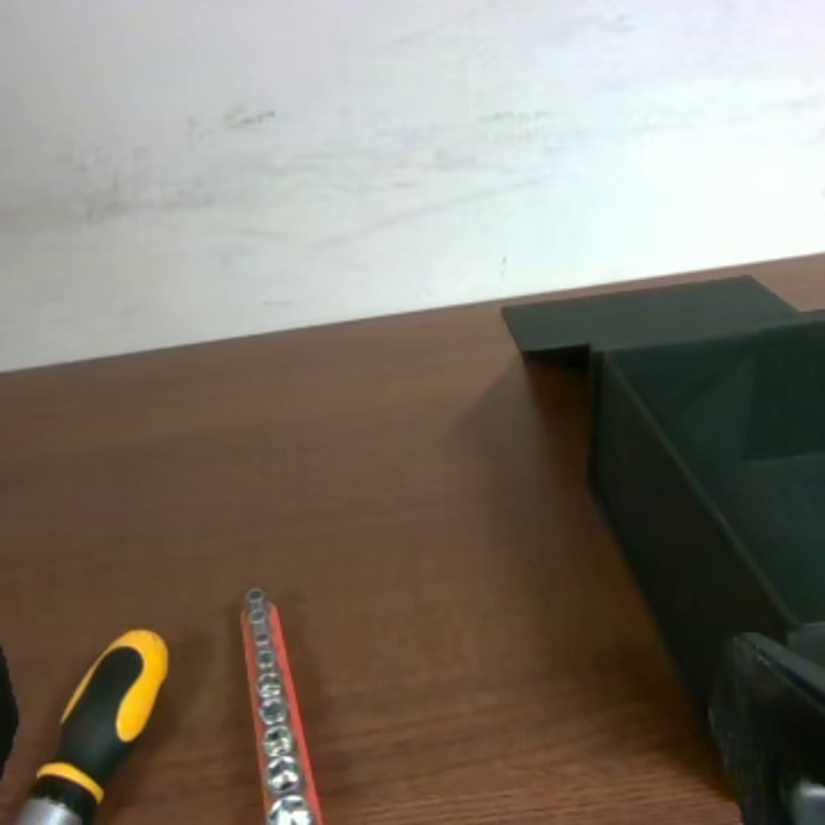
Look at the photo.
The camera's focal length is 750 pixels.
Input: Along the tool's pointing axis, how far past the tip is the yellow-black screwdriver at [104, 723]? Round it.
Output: 12 centimetres from the fingertips.
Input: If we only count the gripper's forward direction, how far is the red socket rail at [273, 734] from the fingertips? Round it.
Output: The red socket rail at [273, 734] is 11 centimetres ahead.
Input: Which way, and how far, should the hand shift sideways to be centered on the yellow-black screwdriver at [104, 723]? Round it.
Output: 9 centimetres left.
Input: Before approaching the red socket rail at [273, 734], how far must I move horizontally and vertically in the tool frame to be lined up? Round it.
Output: Aligning the claw with the red socket rail at [273, 734] in the gripper frame takes 3 centimetres left and 14 centimetres down.
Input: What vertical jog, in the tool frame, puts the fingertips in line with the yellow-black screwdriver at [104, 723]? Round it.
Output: For the arm to point straight at the yellow-black screwdriver at [104, 723], its up/down shift in the gripper's frame is 14 centimetres down.
